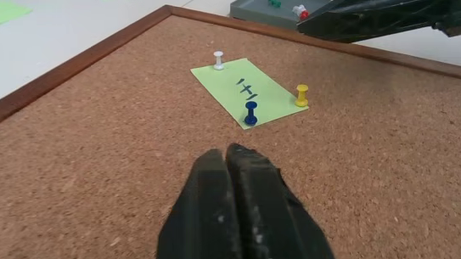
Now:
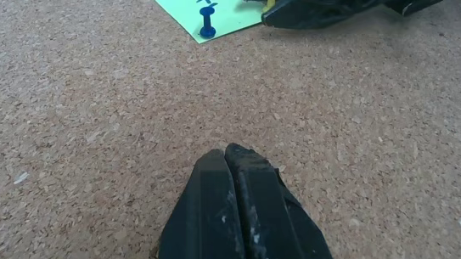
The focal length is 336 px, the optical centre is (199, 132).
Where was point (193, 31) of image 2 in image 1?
[238, 119]
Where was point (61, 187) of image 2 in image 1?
[145, 250]
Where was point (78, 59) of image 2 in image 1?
[149, 142]
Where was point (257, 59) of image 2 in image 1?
[292, 144]
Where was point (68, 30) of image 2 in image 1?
[139, 116]
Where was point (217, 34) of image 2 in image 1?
[259, 122]
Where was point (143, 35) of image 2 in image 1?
[199, 121]
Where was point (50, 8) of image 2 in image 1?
[124, 96]
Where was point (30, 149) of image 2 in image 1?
[120, 217]
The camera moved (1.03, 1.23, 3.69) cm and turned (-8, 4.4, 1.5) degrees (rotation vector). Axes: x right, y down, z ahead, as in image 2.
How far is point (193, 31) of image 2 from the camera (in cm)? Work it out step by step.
Match in image 1: (238, 119)
Lens distortion: small
Corrected for the turn = (238, 119) rotated by (8, -4.4, -1.5) degrees = (211, 71)
Shift in y = 71 − 31 = 40 px
Pixels from centre = 71 − 132 = -61 px
Depth = (focal length × move down − pixels from centre × move ahead) / shift = (336 × 1.23 − (-61) × 3.69) / 40 = (413.28 − (-225.09)) / 40 = 638.37 / 40 = 16.0 cm
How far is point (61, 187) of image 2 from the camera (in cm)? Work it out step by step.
Match in image 1: (145, 250)
Lens distortion: small
Corrected for the turn = (145, 250) rotated by (8, -4.4, -1.5) degrees = (123, 202)
Shift in x = 123 − 61 = 62 px
Pixels from centre = 123 − 199 = -76 px
Depth = (focal length × move right − pixels from centre × move ahead) / shift = (336 × 1.03 − (-76) × 3.69) / 62 = (346.08 − (-280.44)) / 62 = 626.52 / 62 = 10.1 cm
